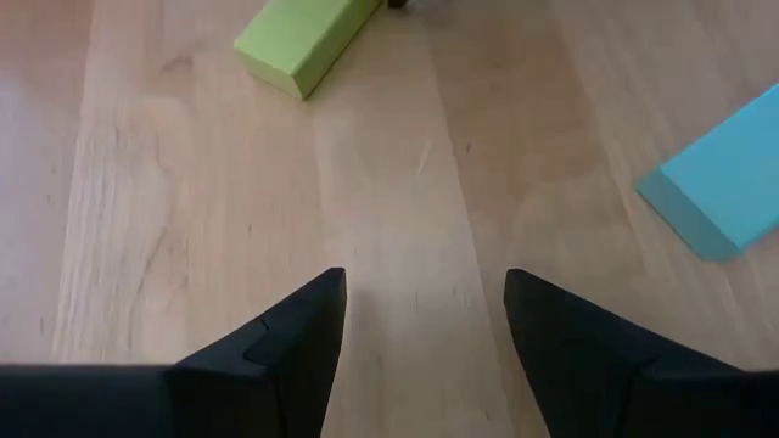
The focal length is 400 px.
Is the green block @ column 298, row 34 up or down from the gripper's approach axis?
You'd move up.

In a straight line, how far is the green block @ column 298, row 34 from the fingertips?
Around 9.9 cm, I'd say.

